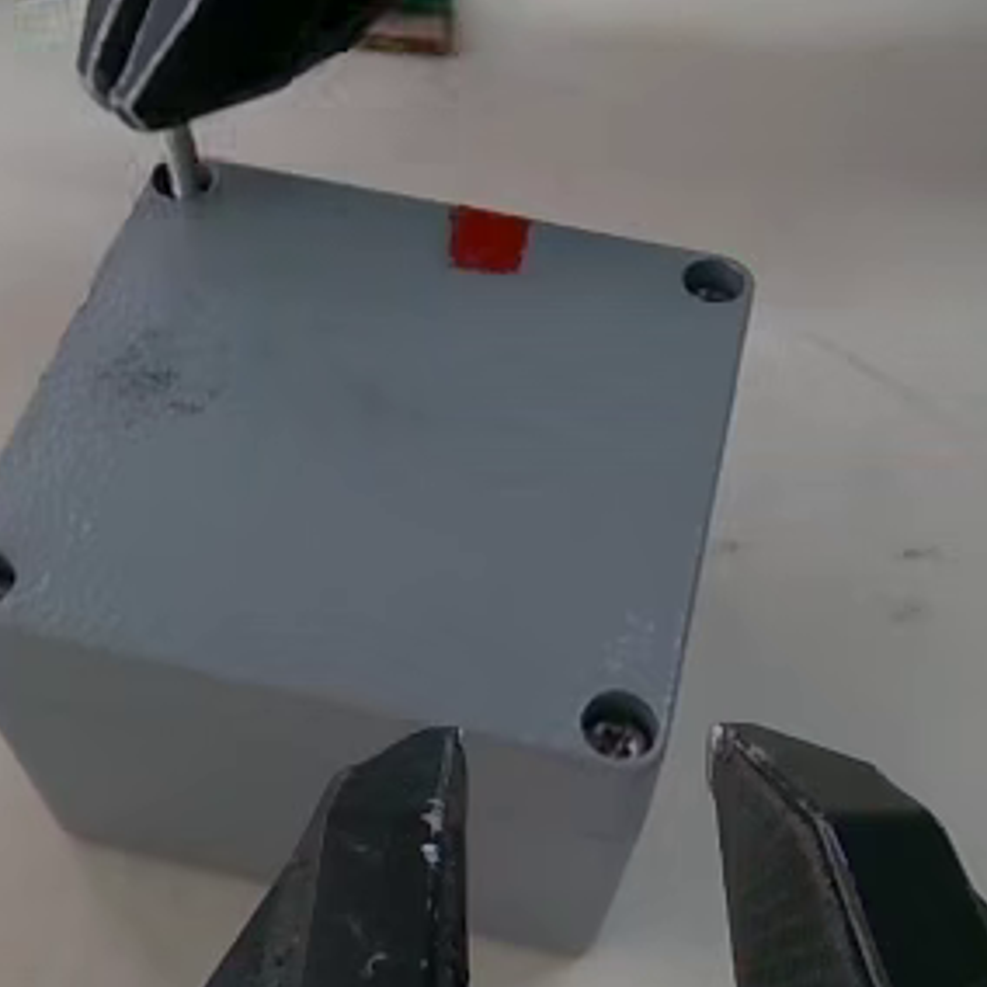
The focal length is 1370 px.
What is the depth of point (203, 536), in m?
0.140
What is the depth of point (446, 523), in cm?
14.1
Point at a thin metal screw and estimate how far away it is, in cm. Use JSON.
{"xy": [175, 172], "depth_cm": 16.4}
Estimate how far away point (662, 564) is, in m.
0.140
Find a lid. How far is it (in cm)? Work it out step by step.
Pixel: (359, 422)
Edge pixels: (32, 405), (705, 531)
Apparent size = sqrt((705 - 32)^2 + (531 - 405)^2) = 685 px
Physical size: about 7.4 cm
Distance = focal length * physical size / apparent size = 1370 * 7.4 / 685 = 14.8 cm
